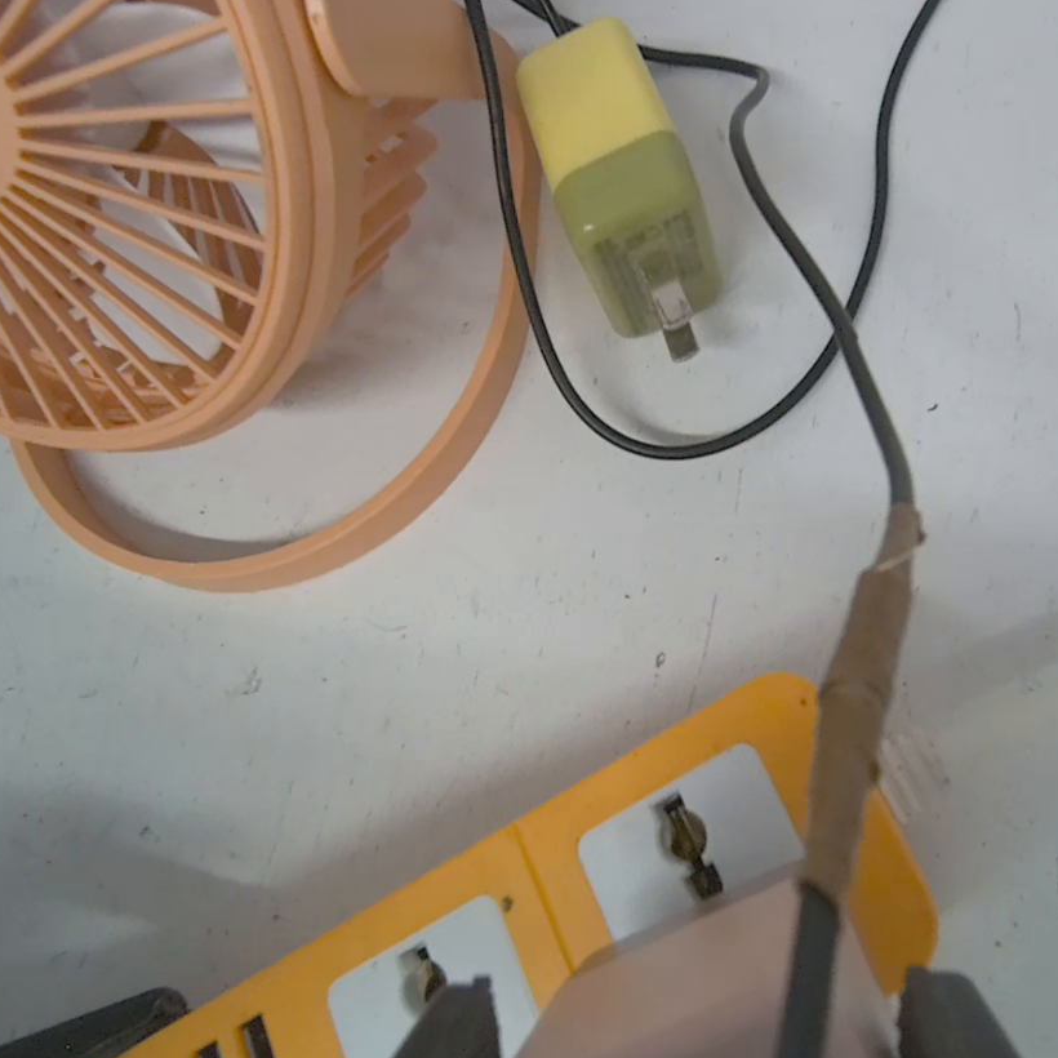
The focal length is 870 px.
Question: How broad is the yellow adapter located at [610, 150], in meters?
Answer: roughly 0.026 m

